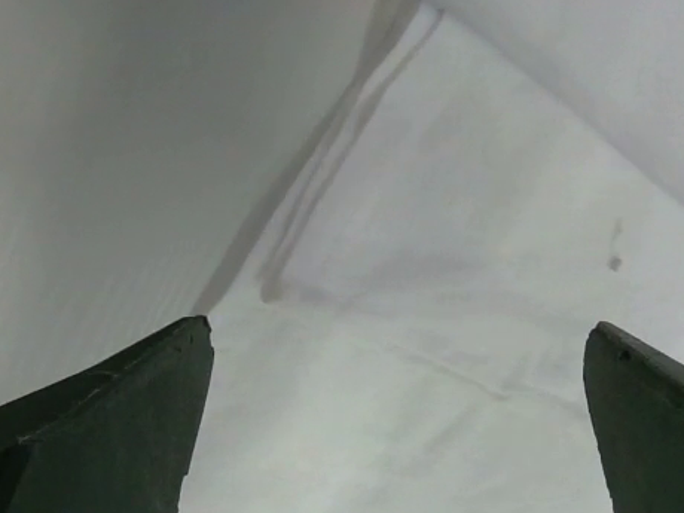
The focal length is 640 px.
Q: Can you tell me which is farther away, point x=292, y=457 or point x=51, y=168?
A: point x=292, y=457
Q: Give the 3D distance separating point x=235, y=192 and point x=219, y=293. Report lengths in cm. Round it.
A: roughly 4 cm
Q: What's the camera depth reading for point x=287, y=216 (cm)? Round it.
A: roughly 23 cm
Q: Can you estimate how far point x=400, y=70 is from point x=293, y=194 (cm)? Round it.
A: roughly 6 cm
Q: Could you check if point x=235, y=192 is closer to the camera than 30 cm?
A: yes
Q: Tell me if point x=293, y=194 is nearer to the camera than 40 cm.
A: yes
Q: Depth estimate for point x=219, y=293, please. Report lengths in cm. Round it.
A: roughly 23 cm
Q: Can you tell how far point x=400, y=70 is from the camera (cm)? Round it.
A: roughly 23 cm
